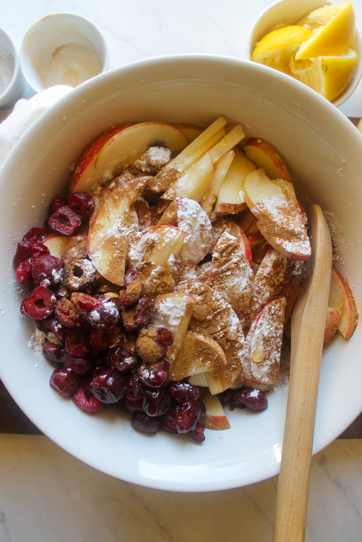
[request] Verify: the fruit filling near x=171, y=276 has smaller depth from the camera than the empty white bowl near x=59, y=45.
A) Yes
B) No
[reply] A)
[request] Camera-to-lemon wedge near x=326, y=73 range?
A) 31.0 centimetres
B) 16.3 centimetres
C) 4.5 centimetres
D) 8.6 centimetres
[reply] A)
[request] Please compute the straight-line distance between the spot at pixel x=299, y=68 and the apple slice near x=126, y=152.
A) 14.7 centimetres
B) 7.5 centimetres
C) 20.7 centimetres
D) 10.5 centimetres
[reply] A)
[request] What depth does the camera see the spot at pixel x=101, y=427 at?
A) 41.9 centimetres
B) 26.5 centimetres
[reply] B)
[request] What's the depth of the spot at pixel x=299, y=68 in this frame?
A) 16.4 centimetres
B) 32.5 centimetres
[reply] B)
[request] How far away does the apple slice near x=126, y=152 sit from the point where this was shot?
A) 28.2 centimetres
B) 89.9 centimetres
C) 50.3 centimetres
D) 15.8 centimetres
[reply] A)
[request] How much distance separates the camera from the spot at pixel x=247, y=108?
A) 27.3 centimetres
B) 16.8 centimetres
[reply] A)
[request] The fruit filling near x=171, y=276 is how far from the lemon wedge near x=326, y=73?
A) 18.3 centimetres
B) 2.3 centimetres
C) 9.2 centimetres
D) 4.7 centimetres
[reply] A)
